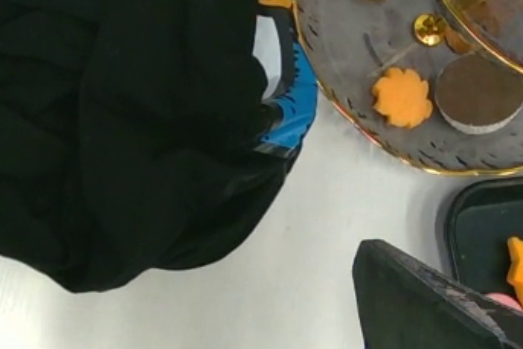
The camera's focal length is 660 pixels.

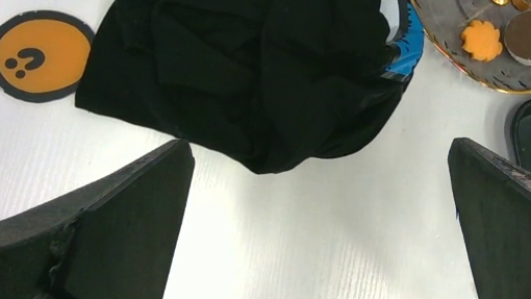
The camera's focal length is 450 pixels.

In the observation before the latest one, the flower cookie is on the right.
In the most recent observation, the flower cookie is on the right.
